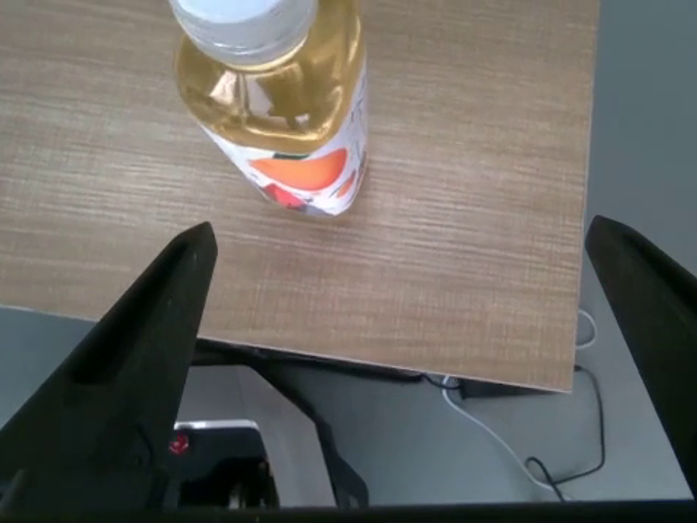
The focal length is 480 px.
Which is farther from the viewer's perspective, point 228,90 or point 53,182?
point 53,182

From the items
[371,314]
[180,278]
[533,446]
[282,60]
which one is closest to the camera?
[180,278]

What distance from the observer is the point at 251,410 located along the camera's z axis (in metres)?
0.746

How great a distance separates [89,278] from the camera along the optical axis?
295 mm

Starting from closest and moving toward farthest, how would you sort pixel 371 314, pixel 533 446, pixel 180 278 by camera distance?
1. pixel 180 278
2. pixel 371 314
3. pixel 533 446

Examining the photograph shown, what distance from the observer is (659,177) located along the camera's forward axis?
101.9 cm

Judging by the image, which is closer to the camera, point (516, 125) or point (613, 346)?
point (516, 125)

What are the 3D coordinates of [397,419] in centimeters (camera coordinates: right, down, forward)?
(10.0, 32.2, 96.8)

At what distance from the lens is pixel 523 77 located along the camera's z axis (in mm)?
306

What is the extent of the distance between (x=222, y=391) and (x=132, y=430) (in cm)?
71.7

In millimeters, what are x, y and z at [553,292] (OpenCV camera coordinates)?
(124, 19, 282)

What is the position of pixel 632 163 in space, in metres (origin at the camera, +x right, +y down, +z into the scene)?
(0.627, -0.217, 1.024)

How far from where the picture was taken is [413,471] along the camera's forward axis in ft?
3.119

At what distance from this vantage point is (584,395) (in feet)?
3.143

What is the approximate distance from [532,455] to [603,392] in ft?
0.644

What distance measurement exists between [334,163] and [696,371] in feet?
0.476

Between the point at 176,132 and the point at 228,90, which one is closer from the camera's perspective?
the point at 228,90

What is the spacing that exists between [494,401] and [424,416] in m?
0.145

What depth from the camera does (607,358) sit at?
969mm

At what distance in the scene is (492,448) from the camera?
3.110 feet

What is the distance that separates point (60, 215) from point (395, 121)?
220 millimetres

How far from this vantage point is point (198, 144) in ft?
1.001

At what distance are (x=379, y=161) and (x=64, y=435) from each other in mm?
255
